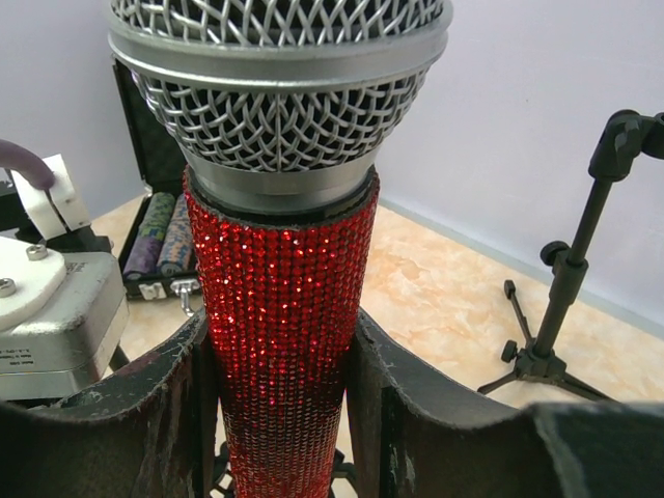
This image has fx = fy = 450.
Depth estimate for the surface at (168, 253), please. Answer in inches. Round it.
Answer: 22 inches
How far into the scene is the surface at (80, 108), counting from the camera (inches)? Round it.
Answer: 27 inches
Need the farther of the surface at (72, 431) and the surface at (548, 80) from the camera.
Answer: the surface at (548, 80)
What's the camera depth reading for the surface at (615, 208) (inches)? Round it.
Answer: 19 inches
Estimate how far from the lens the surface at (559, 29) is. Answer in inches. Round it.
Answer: 17 inches
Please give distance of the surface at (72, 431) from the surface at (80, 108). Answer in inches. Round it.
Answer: 31 inches
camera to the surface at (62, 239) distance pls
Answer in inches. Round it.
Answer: 5 inches
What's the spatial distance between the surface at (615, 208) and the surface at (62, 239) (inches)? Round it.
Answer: 20 inches
